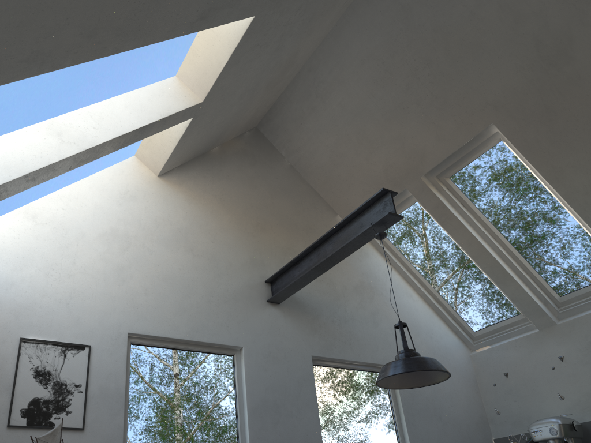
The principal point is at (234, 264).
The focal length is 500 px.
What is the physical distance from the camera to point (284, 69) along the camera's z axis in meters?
4.53

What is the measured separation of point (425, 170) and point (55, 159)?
3.32 m

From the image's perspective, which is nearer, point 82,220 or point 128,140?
point 128,140

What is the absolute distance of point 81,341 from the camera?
3.58m

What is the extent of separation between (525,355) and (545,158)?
2.01m

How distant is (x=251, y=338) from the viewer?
4.28 metres

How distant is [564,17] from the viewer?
11.5 feet

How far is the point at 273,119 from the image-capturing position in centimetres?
535

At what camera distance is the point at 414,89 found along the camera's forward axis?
14.3 feet

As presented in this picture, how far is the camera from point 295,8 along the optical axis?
3529 mm

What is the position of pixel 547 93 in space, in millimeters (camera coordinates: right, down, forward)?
(2385, -1294, 3808)

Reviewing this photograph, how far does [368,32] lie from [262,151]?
1580 millimetres

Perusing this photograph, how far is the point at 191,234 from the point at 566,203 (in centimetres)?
318

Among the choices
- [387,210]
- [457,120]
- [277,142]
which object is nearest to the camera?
[387,210]

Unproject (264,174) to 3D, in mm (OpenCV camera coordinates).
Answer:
(338, -938, 5254)

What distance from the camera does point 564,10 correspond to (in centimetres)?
349

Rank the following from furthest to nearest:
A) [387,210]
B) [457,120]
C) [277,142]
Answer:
[277,142], [457,120], [387,210]

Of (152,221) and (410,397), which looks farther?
(410,397)

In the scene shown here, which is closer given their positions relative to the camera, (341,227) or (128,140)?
(128,140)

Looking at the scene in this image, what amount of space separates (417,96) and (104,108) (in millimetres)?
2701

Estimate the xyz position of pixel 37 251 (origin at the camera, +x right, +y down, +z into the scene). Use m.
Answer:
(-1.44, -0.09, 3.72)

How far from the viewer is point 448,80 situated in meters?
4.16

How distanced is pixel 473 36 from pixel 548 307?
260cm
